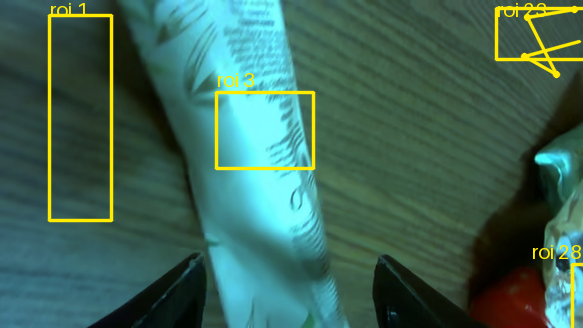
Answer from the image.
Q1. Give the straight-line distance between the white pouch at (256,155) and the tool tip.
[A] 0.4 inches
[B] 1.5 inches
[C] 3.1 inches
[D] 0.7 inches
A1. [B]

